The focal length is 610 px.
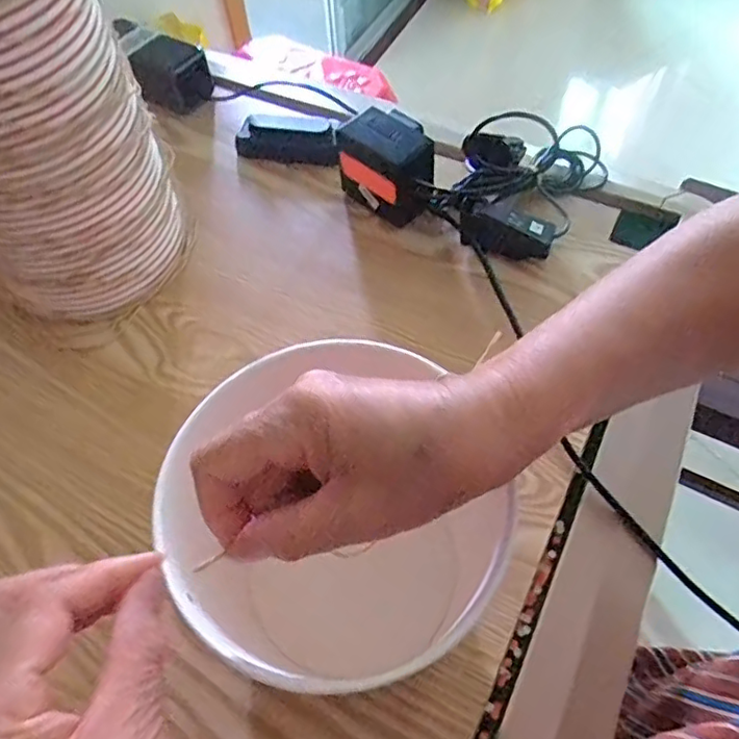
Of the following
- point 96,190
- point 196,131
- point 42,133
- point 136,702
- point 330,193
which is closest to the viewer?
point 136,702

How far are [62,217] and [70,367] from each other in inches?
4.75

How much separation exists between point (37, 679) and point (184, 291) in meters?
0.376

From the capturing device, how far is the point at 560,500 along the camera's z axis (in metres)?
0.409

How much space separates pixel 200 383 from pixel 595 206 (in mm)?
385

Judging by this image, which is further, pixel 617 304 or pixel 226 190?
pixel 226 190

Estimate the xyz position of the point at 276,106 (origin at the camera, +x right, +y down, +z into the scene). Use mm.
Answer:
(-98, -275, 641)

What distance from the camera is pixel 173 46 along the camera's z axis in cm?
63.0

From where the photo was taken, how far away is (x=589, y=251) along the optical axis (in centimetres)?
53.1

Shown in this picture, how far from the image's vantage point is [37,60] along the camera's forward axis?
0.356 meters

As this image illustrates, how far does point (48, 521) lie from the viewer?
0.412m

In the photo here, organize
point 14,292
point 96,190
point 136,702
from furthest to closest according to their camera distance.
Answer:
1. point 14,292
2. point 96,190
3. point 136,702

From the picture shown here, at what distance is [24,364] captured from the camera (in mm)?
487

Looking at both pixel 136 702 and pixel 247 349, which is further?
pixel 247 349

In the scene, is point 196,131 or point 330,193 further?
point 196,131

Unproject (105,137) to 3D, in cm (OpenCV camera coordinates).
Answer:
(-17.8, -15.6, 41.3)

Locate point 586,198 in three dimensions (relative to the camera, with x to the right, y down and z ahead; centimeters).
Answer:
(20.4, -16.1, 57.6)

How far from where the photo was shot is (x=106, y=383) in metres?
0.474

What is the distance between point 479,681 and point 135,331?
362mm

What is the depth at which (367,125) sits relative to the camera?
1.689 ft

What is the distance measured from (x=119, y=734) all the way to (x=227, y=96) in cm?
64.1

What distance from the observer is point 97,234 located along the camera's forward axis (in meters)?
0.454

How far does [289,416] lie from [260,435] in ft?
0.045
